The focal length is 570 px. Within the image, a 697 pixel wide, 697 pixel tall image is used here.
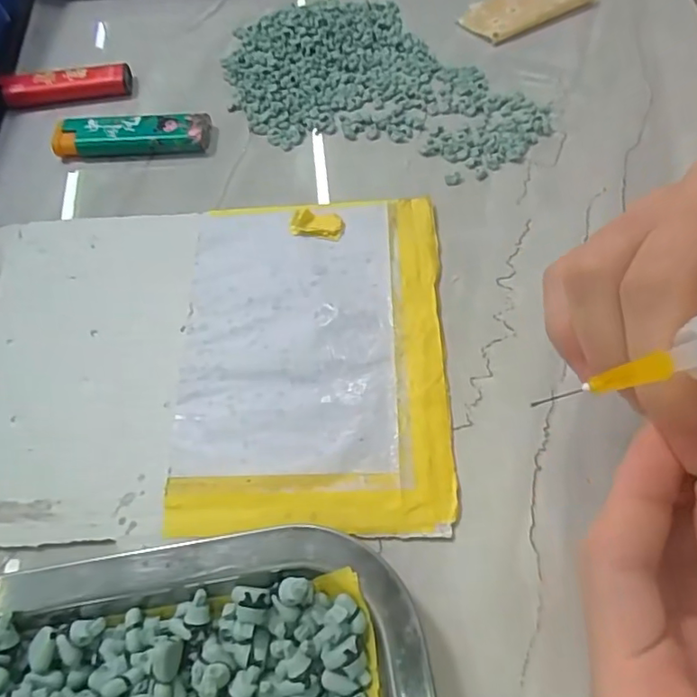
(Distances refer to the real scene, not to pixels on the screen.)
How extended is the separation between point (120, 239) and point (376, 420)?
15.5 centimetres

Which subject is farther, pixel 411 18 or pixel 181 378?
pixel 411 18

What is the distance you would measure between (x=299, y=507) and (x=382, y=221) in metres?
0.13

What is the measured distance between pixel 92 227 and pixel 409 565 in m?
0.21

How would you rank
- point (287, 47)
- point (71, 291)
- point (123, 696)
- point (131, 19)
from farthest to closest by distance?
point (131, 19) > point (287, 47) > point (71, 291) > point (123, 696)

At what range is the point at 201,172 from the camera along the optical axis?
296 millimetres

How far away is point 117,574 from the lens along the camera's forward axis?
18.5 cm

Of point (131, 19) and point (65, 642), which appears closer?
point (65, 642)

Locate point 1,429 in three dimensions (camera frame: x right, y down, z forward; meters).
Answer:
(-0.141, 0.033, 0.233)

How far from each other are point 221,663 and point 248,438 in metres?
0.08

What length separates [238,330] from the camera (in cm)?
24.4

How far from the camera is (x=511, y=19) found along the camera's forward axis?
0.34 m

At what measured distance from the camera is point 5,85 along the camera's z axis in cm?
32.5

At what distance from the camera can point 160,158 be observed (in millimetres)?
301

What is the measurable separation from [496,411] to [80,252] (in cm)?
20.5

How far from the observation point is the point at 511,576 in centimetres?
19.6

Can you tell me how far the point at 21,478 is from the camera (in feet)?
0.73

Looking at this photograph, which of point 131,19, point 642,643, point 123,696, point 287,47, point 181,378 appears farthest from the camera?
point 131,19

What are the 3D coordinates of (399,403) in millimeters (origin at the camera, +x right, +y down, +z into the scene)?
(20, 22, 224)

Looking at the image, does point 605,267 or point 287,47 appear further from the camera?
point 287,47

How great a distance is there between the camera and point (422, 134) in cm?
29.6

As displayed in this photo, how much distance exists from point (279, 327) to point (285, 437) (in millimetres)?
49

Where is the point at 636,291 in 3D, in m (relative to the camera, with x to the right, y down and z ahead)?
(0.067, -0.013, 0.134)
